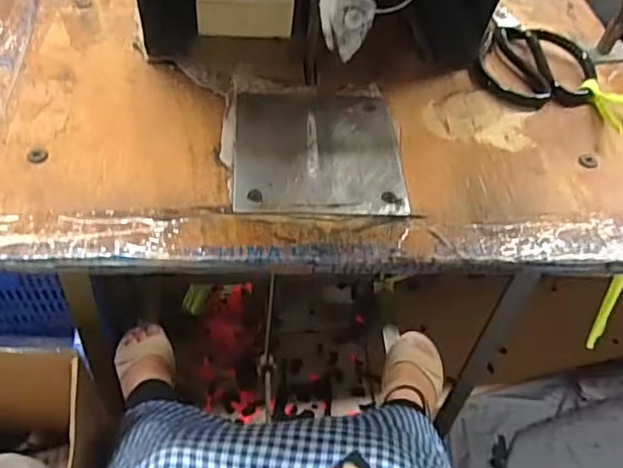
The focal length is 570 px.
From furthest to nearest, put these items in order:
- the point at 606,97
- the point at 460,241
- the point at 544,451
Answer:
the point at 544,451 → the point at 606,97 → the point at 460,241

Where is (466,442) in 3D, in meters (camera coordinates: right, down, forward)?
(0.279, 0.377, 1.049)

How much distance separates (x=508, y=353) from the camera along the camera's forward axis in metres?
1.214

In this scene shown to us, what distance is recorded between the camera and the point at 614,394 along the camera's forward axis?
1154mm

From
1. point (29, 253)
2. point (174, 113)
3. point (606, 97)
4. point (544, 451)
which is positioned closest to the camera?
point (29, 253)

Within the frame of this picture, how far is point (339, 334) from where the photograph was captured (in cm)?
119.3

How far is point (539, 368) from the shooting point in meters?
1.220

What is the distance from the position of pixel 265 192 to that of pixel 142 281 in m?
0.575

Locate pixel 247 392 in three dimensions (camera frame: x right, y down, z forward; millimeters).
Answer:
(-125, 310, 1108)

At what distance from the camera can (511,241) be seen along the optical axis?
403 mm

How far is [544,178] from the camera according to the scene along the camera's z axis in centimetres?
45.0

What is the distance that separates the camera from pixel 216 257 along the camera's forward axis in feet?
1.222

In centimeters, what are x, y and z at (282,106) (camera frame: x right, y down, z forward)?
(-2.4, -10.6, 47.0)

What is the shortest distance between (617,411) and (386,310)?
50.8 cm

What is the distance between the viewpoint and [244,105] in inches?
18.32

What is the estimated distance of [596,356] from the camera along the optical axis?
1.237m

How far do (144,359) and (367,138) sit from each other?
56.6cm

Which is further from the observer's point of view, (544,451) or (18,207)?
(544,451)

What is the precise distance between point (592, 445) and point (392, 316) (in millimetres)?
446

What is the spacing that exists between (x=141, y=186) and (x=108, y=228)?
0.144 ft

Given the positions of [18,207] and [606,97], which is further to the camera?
[606,97]

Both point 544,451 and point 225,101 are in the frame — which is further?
point 544,451

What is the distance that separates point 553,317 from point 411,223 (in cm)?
96.4
